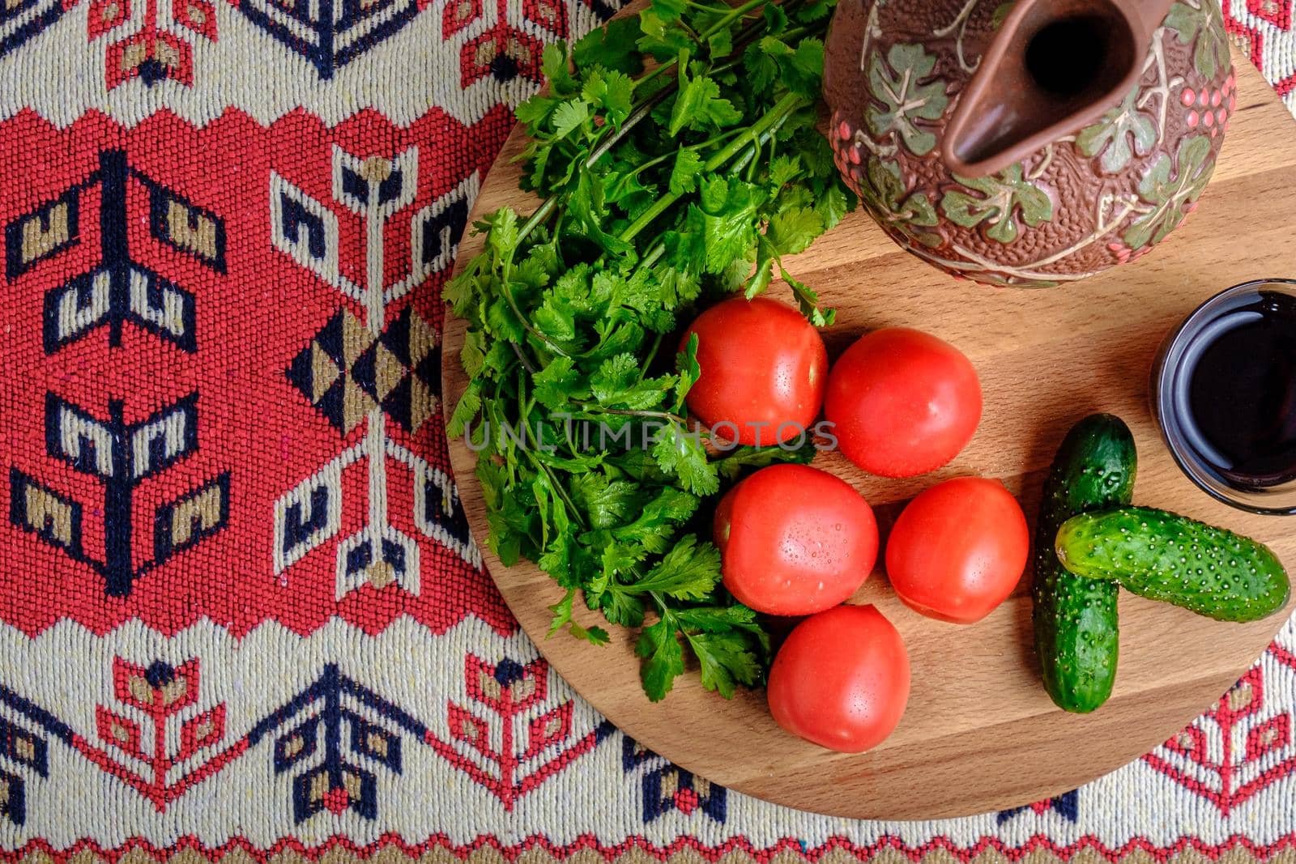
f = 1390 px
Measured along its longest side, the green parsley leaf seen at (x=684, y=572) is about 3.5 centimetres.
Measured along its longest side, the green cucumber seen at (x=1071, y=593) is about 10.5 centimetres.
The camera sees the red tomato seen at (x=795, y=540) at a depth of 48.3 centimetres.
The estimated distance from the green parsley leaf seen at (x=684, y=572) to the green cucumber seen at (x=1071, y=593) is 13.8 centimetres.
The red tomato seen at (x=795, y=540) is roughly 5.7 centimetres across.
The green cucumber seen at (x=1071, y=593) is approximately 3.0 centimetres in width.
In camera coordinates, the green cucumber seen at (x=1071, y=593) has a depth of 49.4 centimetres.
